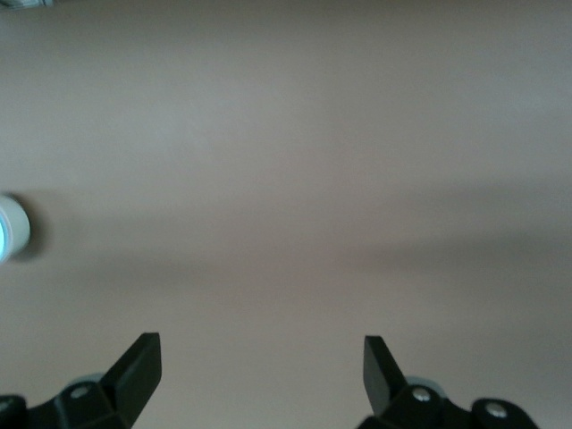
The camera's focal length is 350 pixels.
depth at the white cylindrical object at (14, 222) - 539 mm.
